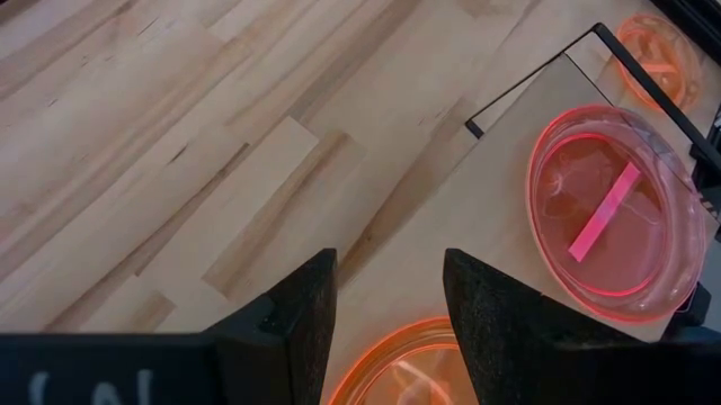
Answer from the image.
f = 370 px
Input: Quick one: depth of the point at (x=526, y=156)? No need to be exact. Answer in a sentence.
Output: Relative to the camera, the point at (x=526, y=156) sits at a depth of 267 mm.
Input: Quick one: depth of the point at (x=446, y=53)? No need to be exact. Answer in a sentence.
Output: Relative to the camera, the point at (x=446, y=53) sits at a depth of 447 mm.
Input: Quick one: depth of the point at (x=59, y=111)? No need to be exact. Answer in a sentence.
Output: Relative to the camera, the point at (x=59, y=111) sits at a depth of 321 mm.
